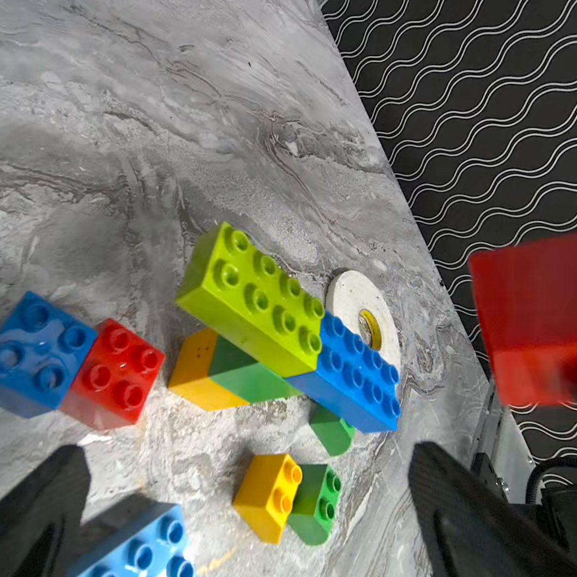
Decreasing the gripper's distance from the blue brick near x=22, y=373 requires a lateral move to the left.
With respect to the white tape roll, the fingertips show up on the left side of the frame.
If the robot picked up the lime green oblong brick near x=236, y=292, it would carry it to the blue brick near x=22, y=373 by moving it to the left in the frame.
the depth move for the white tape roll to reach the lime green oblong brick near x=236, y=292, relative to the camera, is closer
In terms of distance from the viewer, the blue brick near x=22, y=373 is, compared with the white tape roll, closer.
